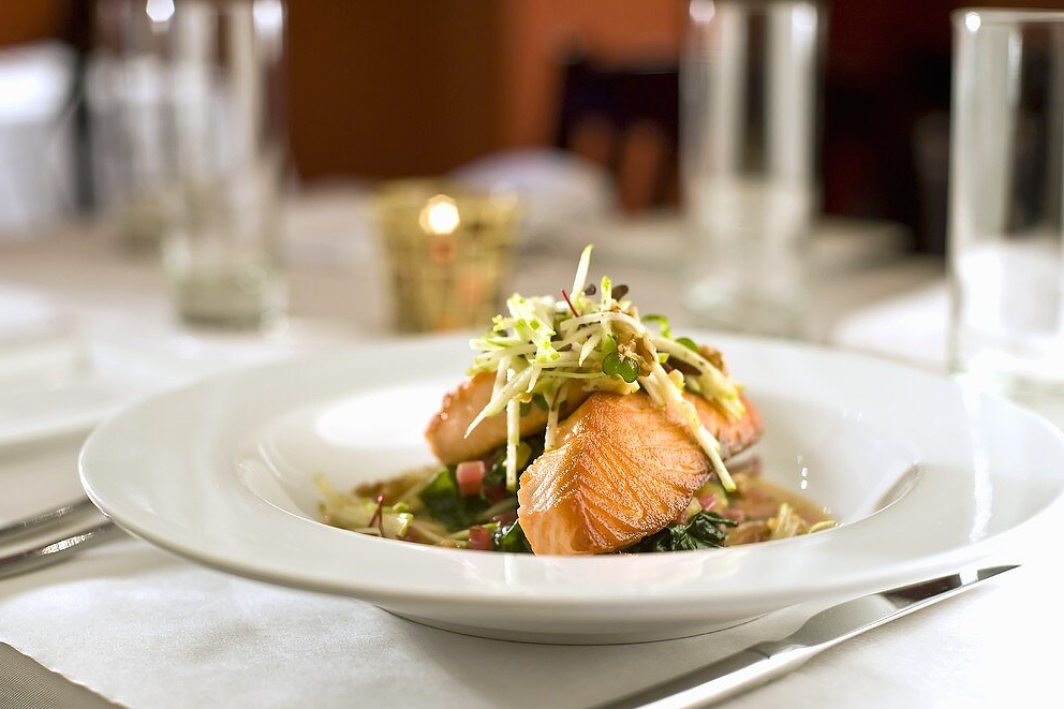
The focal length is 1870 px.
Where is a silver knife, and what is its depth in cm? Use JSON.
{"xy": [698, 682], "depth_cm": 53.2}
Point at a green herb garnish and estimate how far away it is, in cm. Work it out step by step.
Pixel: (688, 534)
Edge pixels: (626, 550), (735, 522)
Size in the image = sqrt((735 - 626)^2 + (550 - 522)^2) = 113 px
Physical size: about 3.7 cm
Distance from the camera = focal length * physical size / size in the image = 1870 * 3.7 / 113 = 61.2 cm
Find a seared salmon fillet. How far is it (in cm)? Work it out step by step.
Pixel: (620, 473)
Edge pixels: (519, 520), (753, 408)
Size in the image = sqrt((753 - 519)^2 + (520 - 408)^2) = 259 px
Physical size: about 8.4 cm
Distance from the camera = focal length * physical size / size in the image = 1870 * 8.4 / 259 = 60.6 cm
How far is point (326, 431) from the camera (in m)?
0.737
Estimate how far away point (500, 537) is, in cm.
62.7
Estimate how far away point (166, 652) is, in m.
0.580
